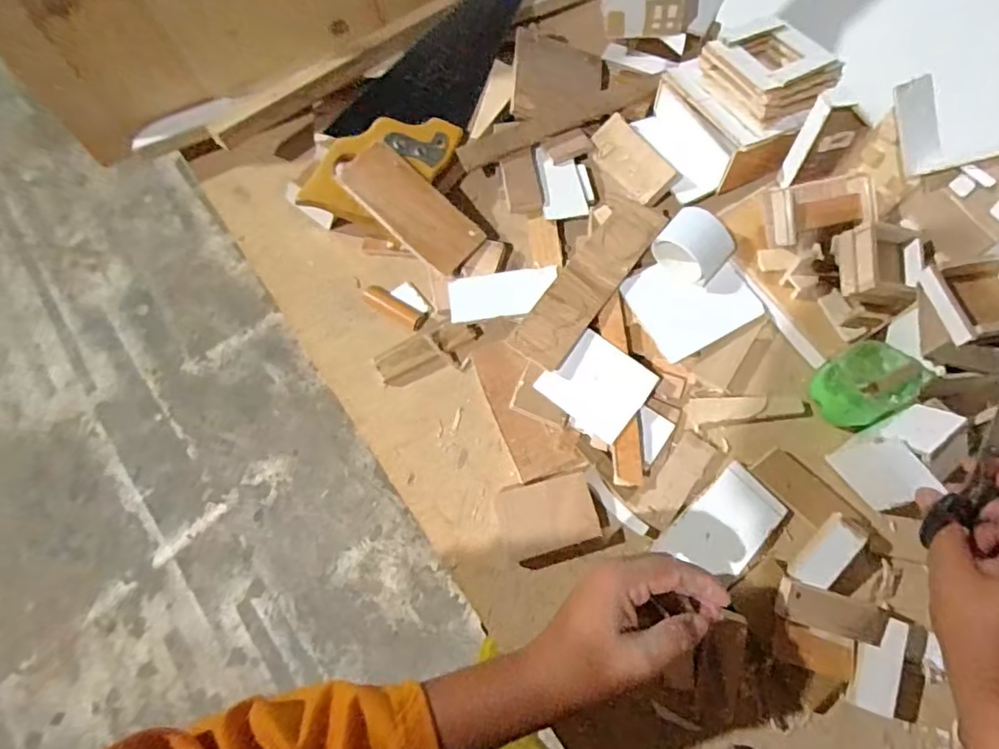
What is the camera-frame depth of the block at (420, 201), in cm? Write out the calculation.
Edge pixels: (353, 158), (467, 260)
Real size across the line of sight ≈ 14.2 cm
Apparent size = √((467 - 353)² + (260 - 158)²) = 153 px
Focal length ≈ 550 px
Depth = focal length × real size / apparent size = 550 × 14.2 / 153 = 51.0 cm
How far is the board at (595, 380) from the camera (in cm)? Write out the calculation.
Edge pixels: (543, 372), (620, 435)
Real size across the line of sight ≈ 8.5 cm
Apparent size = √((620 - 543)² + (435 - 372)²) = 99 px
Depth = focal length × real size / apparent size = 550 × 8.5 / 99 = 47.2 cm
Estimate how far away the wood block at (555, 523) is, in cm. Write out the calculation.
Edge pixels: (499, 531), (594, 503)
Real size across the line of sight ≈ 8.0 cm
Apparent size = √((594 - 499)² + (531 - 503)²) = 99 px
Depth = focal length × real size / apparent size = 550 × 8.0 / 99 = 44.4 cm
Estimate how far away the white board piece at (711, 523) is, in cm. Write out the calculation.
Edge pixels: (739, 464), (656, 551)
Real size across the line of sight ≈ 9.6 cm
Apparent size = √((739 - 656)² + (551 - 464)²) = 120 px
Depth = focal length × real size / apparent size = 550 × 9.6 / 120 = 44.0 cm
